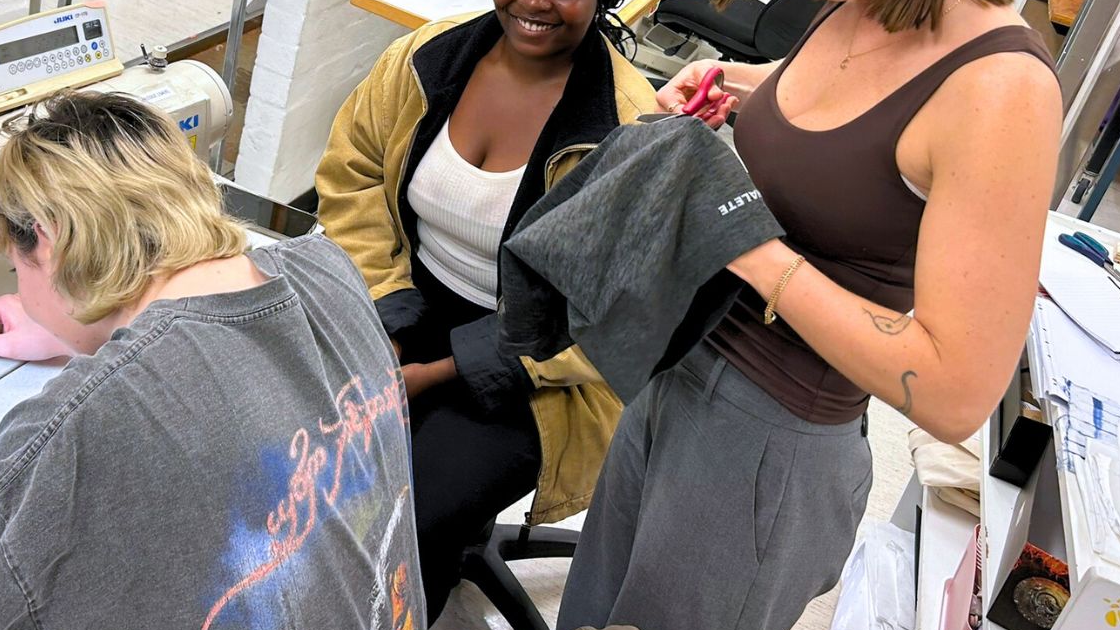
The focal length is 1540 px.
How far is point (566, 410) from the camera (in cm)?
202.8
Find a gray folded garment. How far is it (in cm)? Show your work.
Pixel: (634, 252)
Endpoints: (518, 355), (733, 153)
Span in pixels = √((733 − 518)² + (355 − 153)²) = 295 px
Actual span ≈ 29.0 cm
Depth = focal length × actual span ÷ span in pixels = 1540 × 29.0 ÷ 295 = 151.4 cm
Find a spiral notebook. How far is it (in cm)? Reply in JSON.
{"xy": [1104, 308], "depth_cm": 207.4}
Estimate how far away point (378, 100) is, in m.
2.161
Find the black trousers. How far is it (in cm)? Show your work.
Pixel: (461, 448)
Endpoints: (435, 620), (451, 291)
Span in pixels = √((451 − 435)² + (620 − 291)²) = 329 px
Actual span ≈ 42.9 cm
Depth = focal length × actual span ÷ span in pixels = 1540 × 42.9 ÷ 329 = 200.8 cm
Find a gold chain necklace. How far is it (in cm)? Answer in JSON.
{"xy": [885, 43], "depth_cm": 149.2}
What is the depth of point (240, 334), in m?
1.344
